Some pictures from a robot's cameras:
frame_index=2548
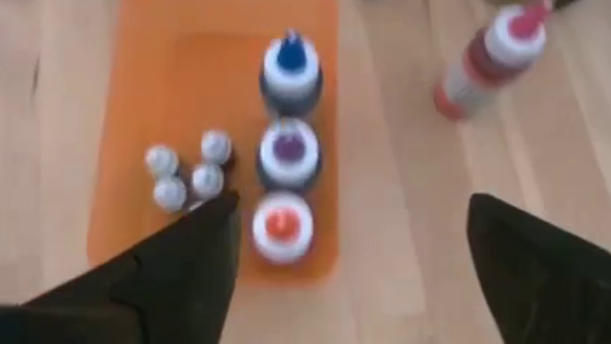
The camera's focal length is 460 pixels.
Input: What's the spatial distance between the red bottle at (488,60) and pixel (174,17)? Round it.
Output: I get 22 cm.
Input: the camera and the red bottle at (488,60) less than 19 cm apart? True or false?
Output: False.
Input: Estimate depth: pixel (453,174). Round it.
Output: It's about 32 cm away.
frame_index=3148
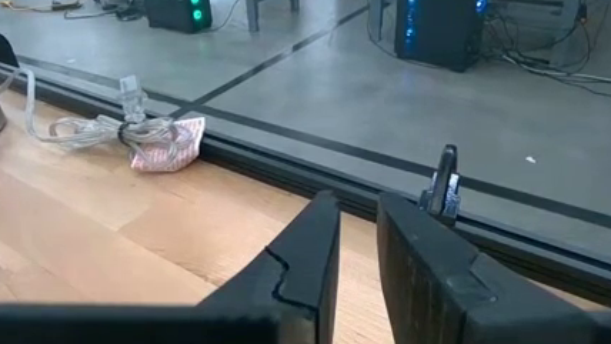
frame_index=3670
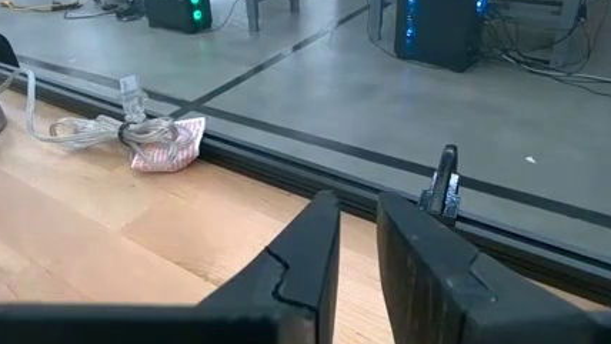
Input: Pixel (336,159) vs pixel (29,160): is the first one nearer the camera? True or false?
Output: False.
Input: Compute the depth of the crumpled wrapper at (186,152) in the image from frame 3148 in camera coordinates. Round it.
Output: It's 40 cm away.
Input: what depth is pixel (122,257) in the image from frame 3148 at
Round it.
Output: Somewhere near 32 cm.
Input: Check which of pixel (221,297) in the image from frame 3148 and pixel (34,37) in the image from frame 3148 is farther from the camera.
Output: Pixel (34,37) in the image from frame 3148 lies farther out.
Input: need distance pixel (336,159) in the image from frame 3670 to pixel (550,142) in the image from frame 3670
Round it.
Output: Estimated: 84 cm.
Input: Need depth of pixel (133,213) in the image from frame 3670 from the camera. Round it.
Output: Depth: 36 cm.
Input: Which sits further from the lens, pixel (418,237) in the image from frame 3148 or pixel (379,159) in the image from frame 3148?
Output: The farther one is pixel (379,159) in the image from frame 3148.
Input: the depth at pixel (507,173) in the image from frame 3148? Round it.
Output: 162 cm, roughly.
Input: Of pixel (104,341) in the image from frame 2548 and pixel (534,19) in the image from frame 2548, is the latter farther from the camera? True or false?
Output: True.
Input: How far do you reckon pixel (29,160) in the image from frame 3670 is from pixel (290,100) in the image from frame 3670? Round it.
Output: Roughly 177 cm in a straight line.
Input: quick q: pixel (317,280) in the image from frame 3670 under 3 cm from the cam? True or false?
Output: False.
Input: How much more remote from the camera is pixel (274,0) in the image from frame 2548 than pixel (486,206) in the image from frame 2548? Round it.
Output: Pixel (274,0) in the image from frame 2548 is farther by 25 cm.
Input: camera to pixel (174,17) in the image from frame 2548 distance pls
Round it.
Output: Depth: 34 cm.
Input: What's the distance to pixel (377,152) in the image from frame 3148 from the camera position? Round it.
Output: I'd say 176 cm.
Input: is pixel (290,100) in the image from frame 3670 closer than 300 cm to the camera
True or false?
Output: True.
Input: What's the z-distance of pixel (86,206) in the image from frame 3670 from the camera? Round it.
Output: The depth is 37 cm.
